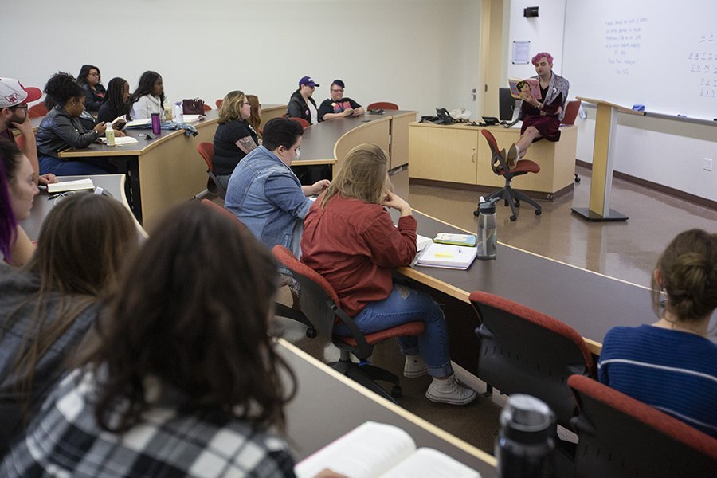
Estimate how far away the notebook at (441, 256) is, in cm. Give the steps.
Endpoints: (417, 254), (475, 259)
Real span ≈ 25.4 cm
Span in pixels = √((475 − 417)² + (259 − 254)²) = 58 px
Focal length ≈ 680 px
Depth = focal length × real span ÷ span in pixels = 680 × 25.4 ÷ 58 = 297.8 cm
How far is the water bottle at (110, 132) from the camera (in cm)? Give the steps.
Endpoints: (108, 122), (110, 146)
Real span ≈ 19.4 cm
Span in pixels = √((110 − 108)² + (146 − 122)²) = 24 px
Depth = focal length × real span ÷ span in pixels = 680 × 19.4 ÷ 24 = 549.7 cm
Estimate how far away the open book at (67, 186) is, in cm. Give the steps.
Endpoints: (46, 189), (93, 183)
Real span ≈ 28.2 cm
Span in pixels = √((93 − 46)² + (189 − 183)²) = 47 px
Depth = focal length × real span ÷ span in pixels = 680 × 28.2 ÷ 47 = 408.0 cm
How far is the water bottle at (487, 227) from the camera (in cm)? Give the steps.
Endpoints: (482, 197), (482, 259)
Real span ≈ 27.2 cm
Span in pixels = 259 − 197 = 62 px
Depth = focal length × real span ÷ span in pixels = 680 × 27.2 ÷ 62 = 298.3 cm
